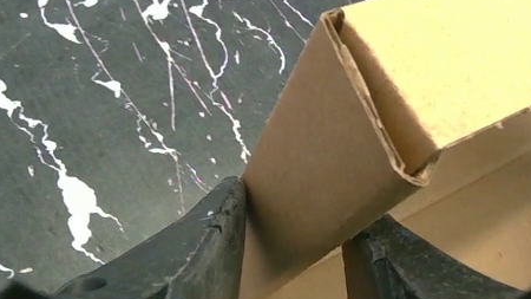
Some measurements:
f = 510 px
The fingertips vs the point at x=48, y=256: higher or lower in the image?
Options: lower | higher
higher
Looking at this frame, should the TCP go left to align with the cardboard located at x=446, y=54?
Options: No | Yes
No
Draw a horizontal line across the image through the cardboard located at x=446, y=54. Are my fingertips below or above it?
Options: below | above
below
